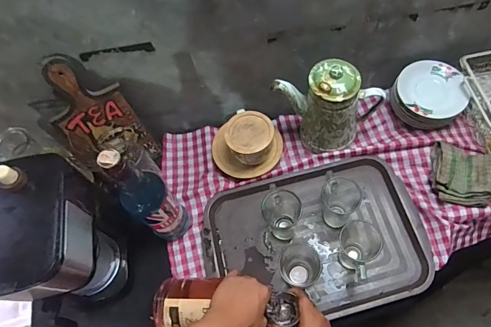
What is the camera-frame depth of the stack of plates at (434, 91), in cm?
78.0
